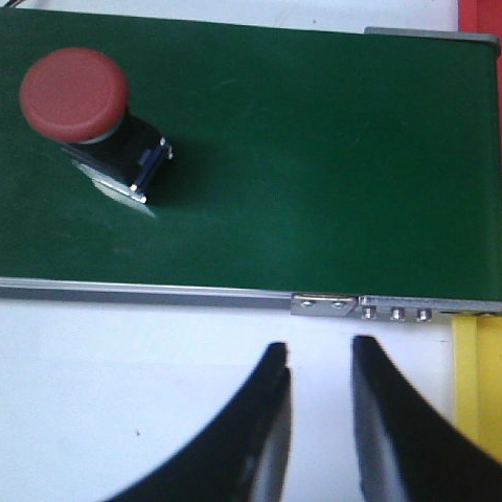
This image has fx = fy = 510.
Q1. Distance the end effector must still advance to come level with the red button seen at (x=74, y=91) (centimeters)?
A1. 9.1 centimeters.

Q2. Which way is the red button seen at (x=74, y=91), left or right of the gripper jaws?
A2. Left.

